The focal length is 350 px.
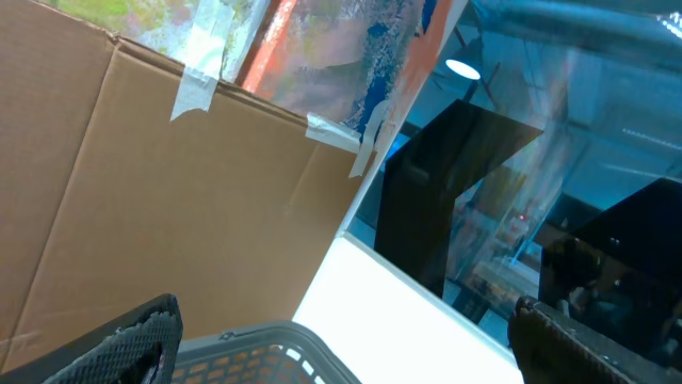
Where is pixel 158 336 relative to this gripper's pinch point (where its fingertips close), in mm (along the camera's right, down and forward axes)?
(-47, 3, -7)

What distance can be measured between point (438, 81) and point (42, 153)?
2.539 feet

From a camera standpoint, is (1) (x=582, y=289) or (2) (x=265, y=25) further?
(1) (x=582, y=289)

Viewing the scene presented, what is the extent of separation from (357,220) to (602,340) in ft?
2.844

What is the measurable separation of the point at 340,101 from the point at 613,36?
53.5 centimetres

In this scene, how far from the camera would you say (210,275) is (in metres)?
0.648

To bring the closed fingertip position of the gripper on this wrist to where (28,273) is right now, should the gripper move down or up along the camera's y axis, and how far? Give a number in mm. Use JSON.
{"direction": "down", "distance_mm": 65}

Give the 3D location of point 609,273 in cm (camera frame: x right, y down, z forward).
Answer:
(48.3, 14.6, 62.2)

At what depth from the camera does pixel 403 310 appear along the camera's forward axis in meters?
0.824

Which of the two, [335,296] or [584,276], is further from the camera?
[335,296]

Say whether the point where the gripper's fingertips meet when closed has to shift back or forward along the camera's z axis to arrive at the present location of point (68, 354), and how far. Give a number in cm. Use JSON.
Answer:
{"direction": "back", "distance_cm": 3.1}

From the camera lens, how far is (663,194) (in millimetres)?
592

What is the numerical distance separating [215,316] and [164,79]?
48.9cm

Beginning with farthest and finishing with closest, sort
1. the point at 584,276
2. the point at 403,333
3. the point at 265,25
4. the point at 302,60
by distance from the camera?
the point at 403,333 > the point at 584,276 > the point at 302,60 > the point at 265,25

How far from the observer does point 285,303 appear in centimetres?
88.5

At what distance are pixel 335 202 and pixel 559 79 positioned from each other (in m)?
0.543

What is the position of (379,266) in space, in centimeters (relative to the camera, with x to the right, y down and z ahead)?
(9.2, 18.4, 87.5)

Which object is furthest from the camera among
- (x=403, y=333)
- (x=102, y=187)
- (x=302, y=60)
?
(x=403, y=333)

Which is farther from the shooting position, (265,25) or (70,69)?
(265,25)

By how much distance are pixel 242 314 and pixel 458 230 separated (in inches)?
20.53

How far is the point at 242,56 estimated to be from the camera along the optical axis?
0.498 metres

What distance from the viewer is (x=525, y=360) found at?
0.088m

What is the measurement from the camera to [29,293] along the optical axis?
0.432 m

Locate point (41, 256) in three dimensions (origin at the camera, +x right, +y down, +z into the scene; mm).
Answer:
(-373, 78, 422)

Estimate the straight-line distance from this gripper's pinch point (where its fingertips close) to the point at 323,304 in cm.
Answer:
88.4

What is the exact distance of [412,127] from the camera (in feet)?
2.871

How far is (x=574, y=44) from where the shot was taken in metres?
0.686
